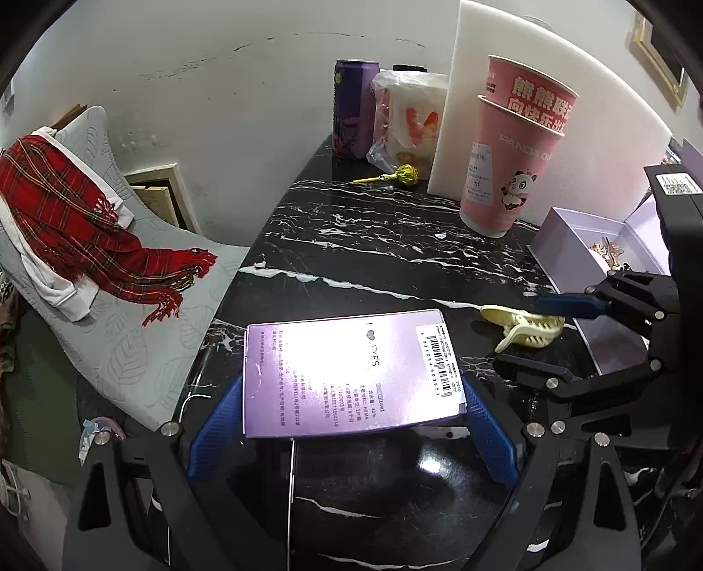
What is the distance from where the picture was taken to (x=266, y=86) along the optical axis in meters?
0.393

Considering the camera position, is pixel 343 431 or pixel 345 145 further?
pixel 345 145

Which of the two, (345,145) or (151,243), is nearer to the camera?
(345,145)

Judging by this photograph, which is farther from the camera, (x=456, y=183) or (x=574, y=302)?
(x=456, y=183)

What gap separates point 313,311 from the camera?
184mm

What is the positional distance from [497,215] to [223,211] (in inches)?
26.74

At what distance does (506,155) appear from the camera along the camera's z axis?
17.5 centimetres

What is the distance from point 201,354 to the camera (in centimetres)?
15.9

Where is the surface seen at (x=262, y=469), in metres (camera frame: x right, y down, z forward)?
(-0.047, 0.091, 0.117)

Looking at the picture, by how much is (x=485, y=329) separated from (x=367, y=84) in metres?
0.294

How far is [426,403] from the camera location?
98 mm

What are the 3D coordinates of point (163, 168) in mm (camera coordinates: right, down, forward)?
(-512, -355, 545)

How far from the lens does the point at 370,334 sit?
113mm

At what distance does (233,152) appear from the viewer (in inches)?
20.44

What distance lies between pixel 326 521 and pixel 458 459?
0.081m

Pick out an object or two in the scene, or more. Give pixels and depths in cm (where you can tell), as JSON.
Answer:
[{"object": "white foam board", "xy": [602, 139]}, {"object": "flat purple box", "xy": [347, 374], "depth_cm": 10.4}, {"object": "red plaid scarf", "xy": [75, 220]}, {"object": "black marble table", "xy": [374, 246], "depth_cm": 22.8}, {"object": "yellow lollipop", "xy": [396, 176], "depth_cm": 28.5}, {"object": "purple can", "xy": [354, 110], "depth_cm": 27.7}]

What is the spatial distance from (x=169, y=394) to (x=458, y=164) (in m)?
0.574

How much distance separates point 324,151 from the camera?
35.7cm
